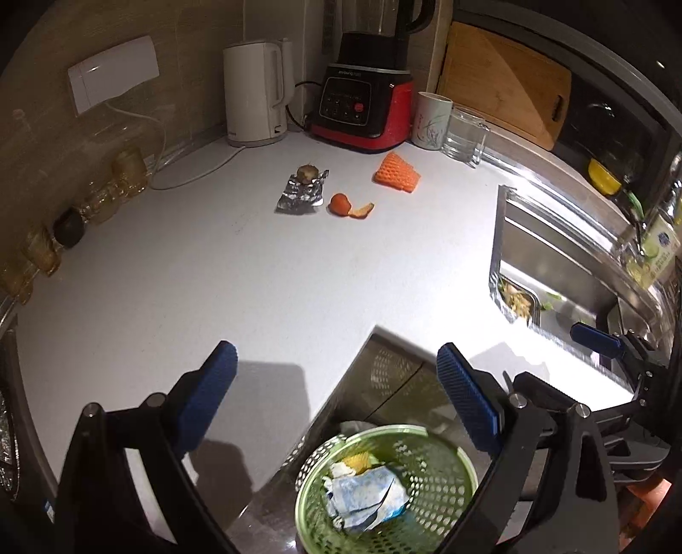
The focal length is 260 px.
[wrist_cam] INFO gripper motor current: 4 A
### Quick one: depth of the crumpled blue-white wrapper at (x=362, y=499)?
15.4in

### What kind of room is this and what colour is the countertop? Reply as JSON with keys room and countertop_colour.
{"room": "kitchen", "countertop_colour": "white"}

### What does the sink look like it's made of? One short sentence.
The sink looks like it's made of stainless steel.

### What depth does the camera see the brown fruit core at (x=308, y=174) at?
15.5in

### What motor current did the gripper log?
4 A

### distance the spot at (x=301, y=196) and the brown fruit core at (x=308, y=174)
1.8in

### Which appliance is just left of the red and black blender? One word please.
Kettle

